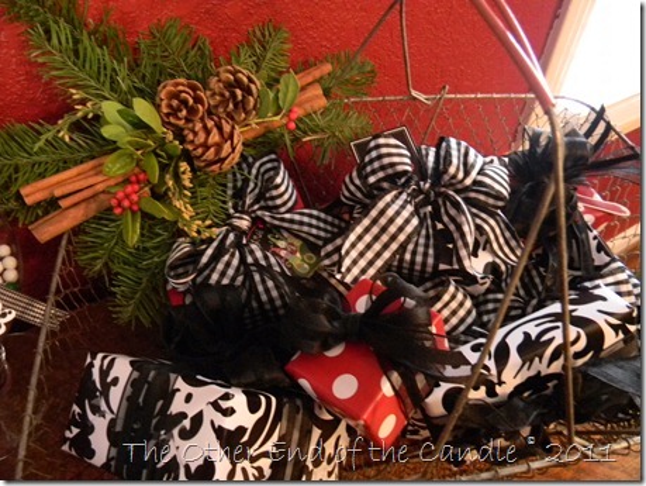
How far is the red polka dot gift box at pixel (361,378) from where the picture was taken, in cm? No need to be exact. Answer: 85 centimetres
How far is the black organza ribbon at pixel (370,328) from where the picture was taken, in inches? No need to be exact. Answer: 34 inches
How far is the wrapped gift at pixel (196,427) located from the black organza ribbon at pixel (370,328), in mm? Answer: 174 millimetres
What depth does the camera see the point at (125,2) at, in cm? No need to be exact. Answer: 96 centimetres
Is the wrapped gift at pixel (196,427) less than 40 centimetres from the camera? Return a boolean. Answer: false
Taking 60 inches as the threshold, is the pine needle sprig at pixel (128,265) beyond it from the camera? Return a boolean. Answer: false
